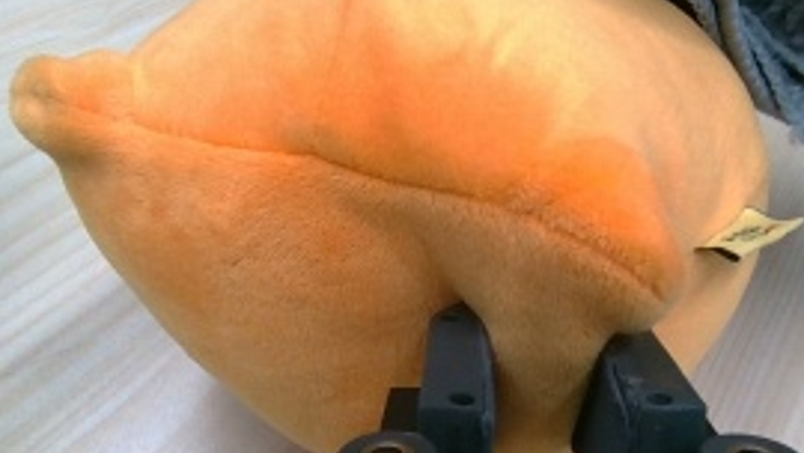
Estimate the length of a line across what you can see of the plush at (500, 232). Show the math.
Actual size ≈ 10.2 cm
Edges: (90, 232), (722, 232)
Size in pixels = 722 - 90 = 632 px
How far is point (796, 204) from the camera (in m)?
0.246
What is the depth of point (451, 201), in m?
0.087
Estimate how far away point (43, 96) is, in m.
0.094
